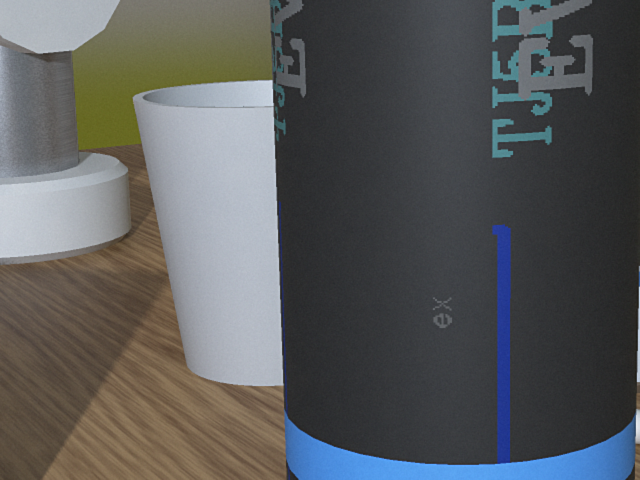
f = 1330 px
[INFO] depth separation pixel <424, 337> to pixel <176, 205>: 223mm
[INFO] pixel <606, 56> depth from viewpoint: 173mm
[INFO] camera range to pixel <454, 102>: 168mm
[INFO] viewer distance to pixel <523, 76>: 168mm
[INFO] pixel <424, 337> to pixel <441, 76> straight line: 34mm
